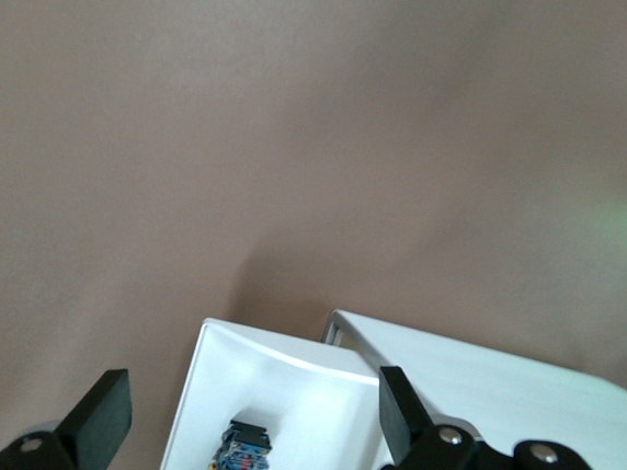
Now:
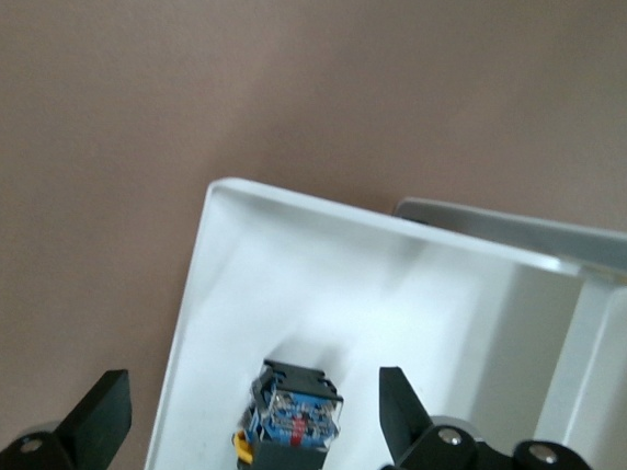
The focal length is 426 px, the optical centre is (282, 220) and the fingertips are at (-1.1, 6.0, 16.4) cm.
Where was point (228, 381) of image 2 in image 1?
[208, 432]
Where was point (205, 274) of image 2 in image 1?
[200, 371]
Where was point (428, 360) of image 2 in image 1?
[331, 426]
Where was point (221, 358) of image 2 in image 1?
[206, 418]
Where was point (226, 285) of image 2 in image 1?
[211, 377]
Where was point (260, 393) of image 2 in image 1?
[225, 441]
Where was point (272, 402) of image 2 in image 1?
[231, 447]
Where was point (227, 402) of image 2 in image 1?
[207, 444]
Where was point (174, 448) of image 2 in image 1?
out of view
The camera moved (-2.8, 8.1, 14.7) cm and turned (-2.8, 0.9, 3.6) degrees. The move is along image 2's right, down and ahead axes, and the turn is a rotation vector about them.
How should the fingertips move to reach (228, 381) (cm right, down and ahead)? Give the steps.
In image 1: (208, 432)
Lens distortion: small, but there's too little parallax to triangulate reliably
Depth ≈ 19.7 cm
Right of the camera = (x − centre x) × depth / focal length = (228 − 282) × 19.7 / 426 = -2.5 cm
Down from the camera = (y − centre y) × depth / focal length = (381 − 220) × 19.7 / 426 = 7.4 cm
Offset = (right, down, depth) − fingertips = (-2.5, 7.4, 19.7) − (-1.1, 6.0, 16.4) = (-1.4, 1.4, 3.3) cm
Between the fingers? no
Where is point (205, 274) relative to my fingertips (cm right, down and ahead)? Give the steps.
In image 1: (200, 371)
Lens distortion: small
Without the rotation = (200, 371) rotated by (2.8, -0.9, -3.6) degrees = (203, 353)
Disparity in y = 353 − 274 = 79 px
Pixels from centre = 353 − 220 = 133 px
Depth = (focal length × move down − pixels from centre × move ahead) / disparity = (426 × 8.1 − 133 × 14.7) / 79 = (3450.6 − 1955.1) / 79 = 1495.5 / 79 = 18.9 cm
Right of the camera = (x − centre x) × depth / focal length = (205 − 282) × 18.9 / 426 = -3.4 cm
Down from the camera = (y − centre y) × depth / focal length = (274 − 220) × 18.9 / 426 = 2.4 cm
Offset = (right, down, depth) − fingertips = (-3.4, 2.4, 18.9) − (-1.1, 6.0, 16.4) = (-2.3, -3.6, 2.5) cm
Between the fingers? no
